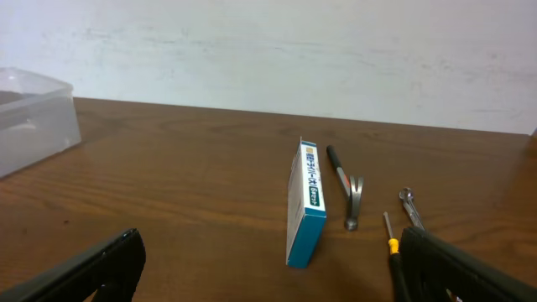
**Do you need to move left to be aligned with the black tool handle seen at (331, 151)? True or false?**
false

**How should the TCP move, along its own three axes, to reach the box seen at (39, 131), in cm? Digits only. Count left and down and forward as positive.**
32.8, 6.5, 29.0

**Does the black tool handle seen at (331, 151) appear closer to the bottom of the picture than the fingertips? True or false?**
false

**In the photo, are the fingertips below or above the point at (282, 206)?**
below

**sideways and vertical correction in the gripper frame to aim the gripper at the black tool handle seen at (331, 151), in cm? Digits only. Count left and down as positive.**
-10.6, 12.0

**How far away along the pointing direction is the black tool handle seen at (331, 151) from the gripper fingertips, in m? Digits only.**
0.341

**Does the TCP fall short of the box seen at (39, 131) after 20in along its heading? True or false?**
false

